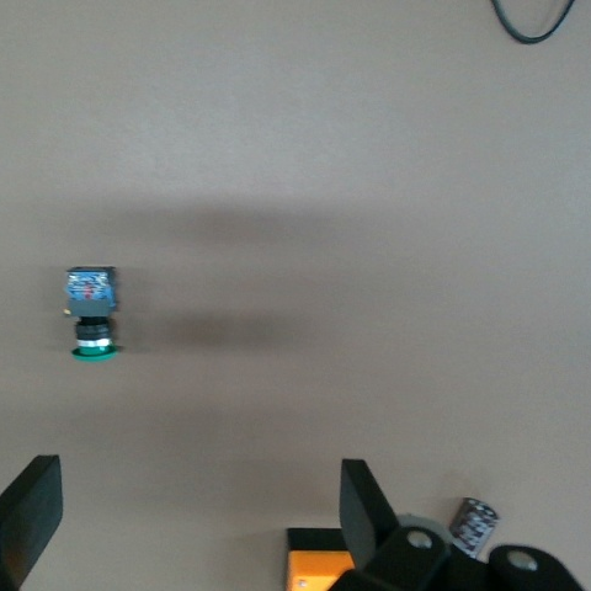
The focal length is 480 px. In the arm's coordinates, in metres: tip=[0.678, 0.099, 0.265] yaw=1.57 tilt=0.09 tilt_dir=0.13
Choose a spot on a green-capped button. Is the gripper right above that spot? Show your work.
Green-capped button: at (92, 314)
Spot straight below the gripper: (218, 302)
Gap right in the picture ~ -0.104 m
Gap up in the picture ~ -0.003 m
Picture right, in the arm's axes = (cos(yaw), sin(yaw)) = (cos(1.57), sin(1.57)) = (0.001, 1.000)
Picture up, in the arm's axes = (-sin(yaw), cos(yaw)) = (-1.000, 0.001)
Move = gap right * picture right + gap up * picture up = -0.104 * (0.001, 1.000) + (-0.003) * (-1.000, 0.001) = (0.003, -0.104) m
Target = tip + move = (0.678, 0.099) + (0.003, -0.104) = (0.681, -0.005) m
Length of the move = sqrt(0.003**2 + (-0.104)**2) = 0.104 m
Lined up (within 0.02 m)? 0.104 >= 0.02, so no
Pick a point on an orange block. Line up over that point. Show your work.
Orange block: at (320, 570)
Spot straight below the gripper: (218, 302)
Gap right in the picture ~ 0.091 m
Gap up in the picture ~ -0.246 m
Picture right, in the arm's axes = (cos(yaw), sin(yaw)) = (cos(1.57), sin(1.57)) = (0.001, 1.000)
Picture up, in the arm's axes = (-sin(yaw), cos(yaw)) = (-1.000, 0.001)
Move = gap right * picture right + gap up * picture up = 0.091 * (0.001, 1.000) + (-0.246) * (-1.000, 0.001) = (0.246, 0.091) m
Target = tip + move = (0.678, 0.099) + (0.246, 0.091) = (0.924, 0.190) m
Length of the move = sqrt(0.246**2 + 0.091**2) = 0.262 m
Already lined up (within 0.02 m)? 0.262 >= 0.02, so no
